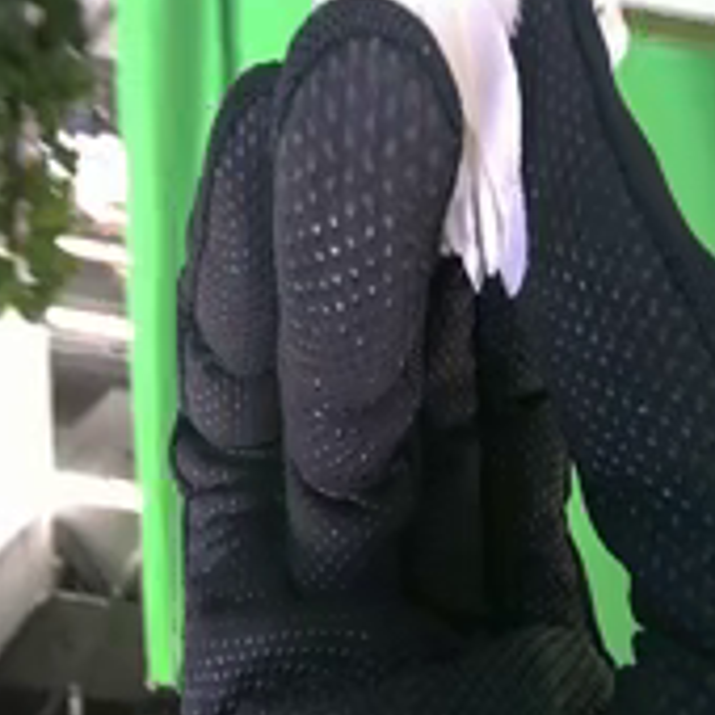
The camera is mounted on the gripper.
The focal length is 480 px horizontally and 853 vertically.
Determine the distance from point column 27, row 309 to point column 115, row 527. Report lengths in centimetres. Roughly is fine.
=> Roughly 127 cm
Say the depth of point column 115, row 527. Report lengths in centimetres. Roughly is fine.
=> Roughly 370 cm
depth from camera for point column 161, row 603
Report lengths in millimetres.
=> Roughly 1361 mm
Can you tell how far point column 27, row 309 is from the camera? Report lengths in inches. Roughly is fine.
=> Roughly 109 in
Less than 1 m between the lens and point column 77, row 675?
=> No
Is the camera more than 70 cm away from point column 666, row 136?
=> Yes
